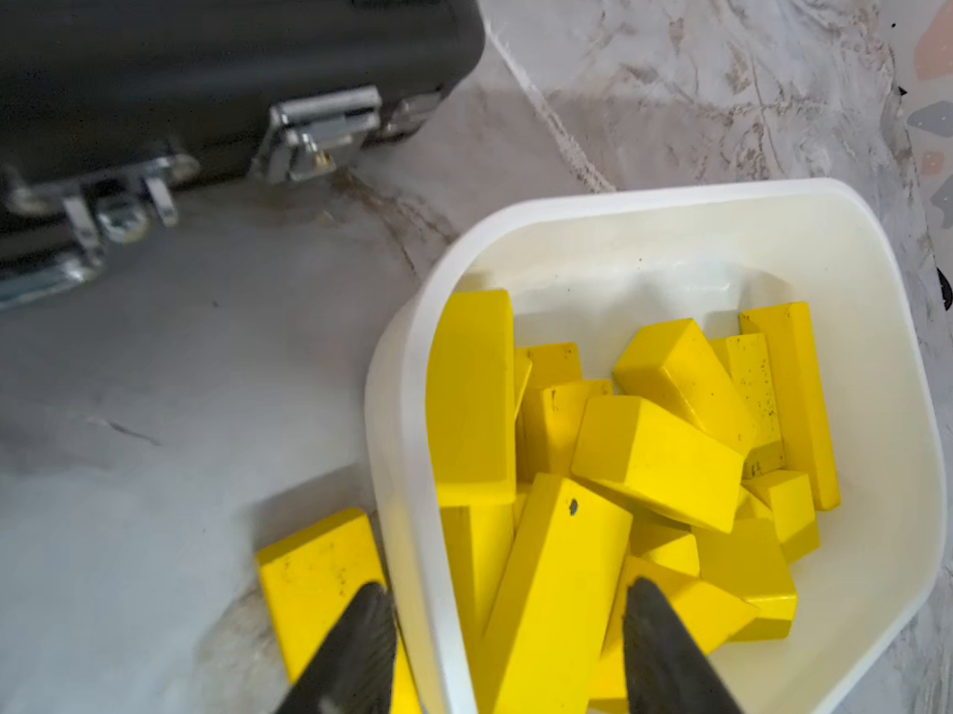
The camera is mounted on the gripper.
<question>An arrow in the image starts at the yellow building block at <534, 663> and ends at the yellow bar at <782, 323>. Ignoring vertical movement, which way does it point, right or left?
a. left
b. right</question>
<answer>b. right</answer>
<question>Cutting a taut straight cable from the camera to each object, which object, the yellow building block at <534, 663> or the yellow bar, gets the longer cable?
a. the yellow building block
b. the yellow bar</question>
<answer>b. the yellow bar</answer>
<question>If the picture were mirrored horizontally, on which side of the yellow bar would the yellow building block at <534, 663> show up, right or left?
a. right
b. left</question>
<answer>a. right</answer>
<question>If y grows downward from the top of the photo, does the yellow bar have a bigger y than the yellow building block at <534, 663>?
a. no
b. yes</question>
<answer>a. no</answer>
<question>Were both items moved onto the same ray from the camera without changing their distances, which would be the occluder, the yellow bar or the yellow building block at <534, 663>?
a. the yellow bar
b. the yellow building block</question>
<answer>b. the yellow building block</answer>
